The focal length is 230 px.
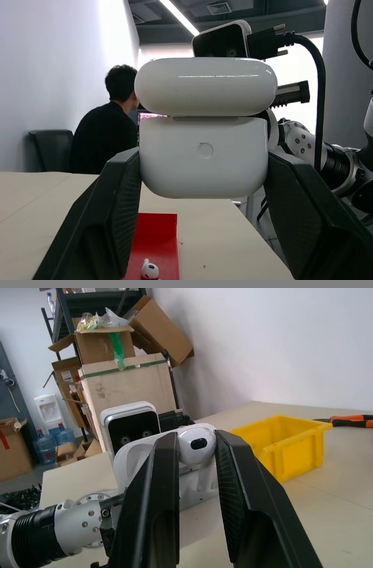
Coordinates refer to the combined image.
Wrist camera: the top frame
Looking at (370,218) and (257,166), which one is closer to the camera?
(257,166)

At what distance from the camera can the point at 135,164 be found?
86 mm

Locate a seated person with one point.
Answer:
(108, 131)

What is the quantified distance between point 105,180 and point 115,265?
0.98 inches

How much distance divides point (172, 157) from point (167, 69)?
3.2 cm

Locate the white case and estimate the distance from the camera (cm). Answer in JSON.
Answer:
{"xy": [203, 135], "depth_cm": 8.7}

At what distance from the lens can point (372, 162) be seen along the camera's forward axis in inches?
10.27

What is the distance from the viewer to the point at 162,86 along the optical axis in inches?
3.07

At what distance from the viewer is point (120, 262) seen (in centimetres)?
6.7

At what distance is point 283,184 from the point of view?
0.078 metres

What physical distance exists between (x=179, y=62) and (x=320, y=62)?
0.125 metres

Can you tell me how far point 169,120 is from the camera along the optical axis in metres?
0.089

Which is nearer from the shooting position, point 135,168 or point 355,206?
point 135,168

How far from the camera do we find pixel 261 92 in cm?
8.0

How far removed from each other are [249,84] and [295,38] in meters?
0.118

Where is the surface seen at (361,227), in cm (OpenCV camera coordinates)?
(4.5, 2.2, 5.9)

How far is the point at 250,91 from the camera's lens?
0.079 metres

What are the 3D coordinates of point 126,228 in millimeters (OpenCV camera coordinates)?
(-19, 27, 71)

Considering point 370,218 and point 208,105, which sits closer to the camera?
point 208,105
